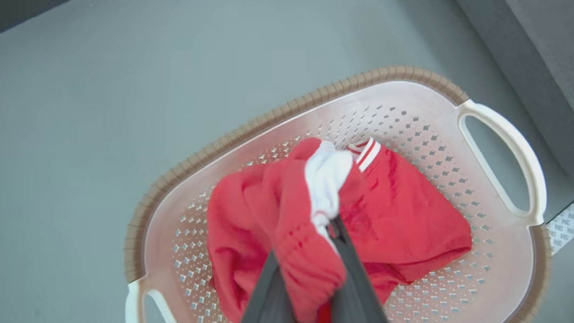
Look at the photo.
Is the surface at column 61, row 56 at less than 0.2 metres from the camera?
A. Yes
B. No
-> B. No
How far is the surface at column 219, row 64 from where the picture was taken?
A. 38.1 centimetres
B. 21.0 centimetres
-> A. 38.1 centimetres
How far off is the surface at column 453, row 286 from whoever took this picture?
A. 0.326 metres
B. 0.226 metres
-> B. 0.226 metres
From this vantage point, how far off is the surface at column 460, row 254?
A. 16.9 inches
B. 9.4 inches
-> B. 9.4 inches
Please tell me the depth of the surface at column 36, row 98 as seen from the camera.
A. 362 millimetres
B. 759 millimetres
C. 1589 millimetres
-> A. 362 millimetres
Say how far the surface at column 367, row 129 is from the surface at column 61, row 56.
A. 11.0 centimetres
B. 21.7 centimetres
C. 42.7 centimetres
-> C. 42.7 centimetres
